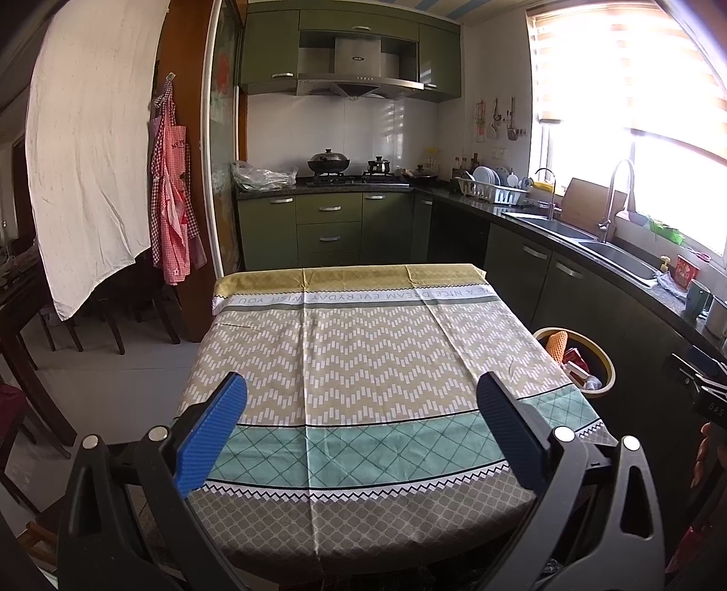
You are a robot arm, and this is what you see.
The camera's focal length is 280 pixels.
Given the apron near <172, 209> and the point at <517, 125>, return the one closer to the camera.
The apron near <172, 209>
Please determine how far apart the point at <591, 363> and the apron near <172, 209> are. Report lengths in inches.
Roughly 65.0 inches
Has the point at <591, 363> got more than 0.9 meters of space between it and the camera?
No
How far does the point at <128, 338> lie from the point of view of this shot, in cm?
Roughly 146.8 centimeters
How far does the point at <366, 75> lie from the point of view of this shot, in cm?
Roughly 155.9 centimeters
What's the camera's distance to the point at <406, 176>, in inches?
Roughly 79.2 inches
